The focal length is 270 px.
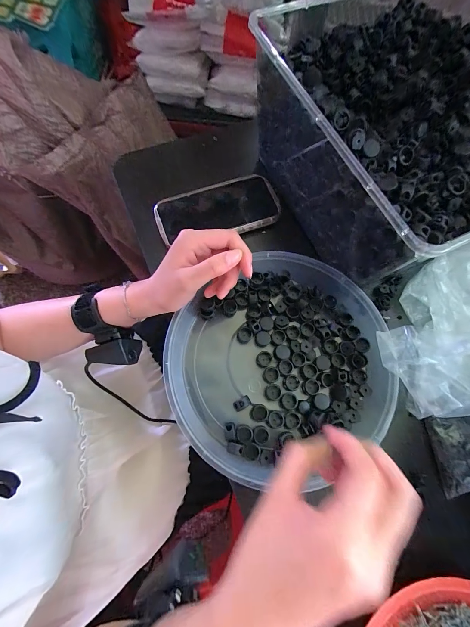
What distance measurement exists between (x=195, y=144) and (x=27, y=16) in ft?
1.998

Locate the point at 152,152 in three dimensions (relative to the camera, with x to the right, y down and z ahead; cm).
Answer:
(-12.2, -23.8, 39.3)

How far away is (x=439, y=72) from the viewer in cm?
31.2

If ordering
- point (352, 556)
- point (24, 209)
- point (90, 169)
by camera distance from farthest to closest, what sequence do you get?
point (24, 209) → point (90, 169) → point (352, 556)

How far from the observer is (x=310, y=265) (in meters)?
0.310

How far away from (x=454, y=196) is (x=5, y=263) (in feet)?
4.220

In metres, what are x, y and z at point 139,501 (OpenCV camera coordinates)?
(-0.126, 0.247, 0.349)

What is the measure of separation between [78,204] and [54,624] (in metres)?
0.644

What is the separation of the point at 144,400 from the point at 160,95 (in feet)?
2.695

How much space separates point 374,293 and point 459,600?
0.980 feet

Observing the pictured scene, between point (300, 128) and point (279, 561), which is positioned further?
point (300, 128)

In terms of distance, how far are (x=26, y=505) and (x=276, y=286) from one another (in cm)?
30.5

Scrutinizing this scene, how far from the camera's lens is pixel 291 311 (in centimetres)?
31.8

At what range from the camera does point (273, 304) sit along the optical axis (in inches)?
12.48

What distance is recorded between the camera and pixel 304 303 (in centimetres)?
31.2

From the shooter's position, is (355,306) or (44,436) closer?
(44,436)

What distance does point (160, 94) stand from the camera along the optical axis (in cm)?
74.7

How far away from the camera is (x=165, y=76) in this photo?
70.5cm

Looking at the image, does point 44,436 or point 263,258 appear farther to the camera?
point 263,258

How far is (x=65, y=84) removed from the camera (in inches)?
19.24

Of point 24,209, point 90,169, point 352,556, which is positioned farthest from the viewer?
point 24,209

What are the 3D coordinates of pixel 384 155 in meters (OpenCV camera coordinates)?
(0.146, -0.154, 0.260)

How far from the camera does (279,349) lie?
0.294 m
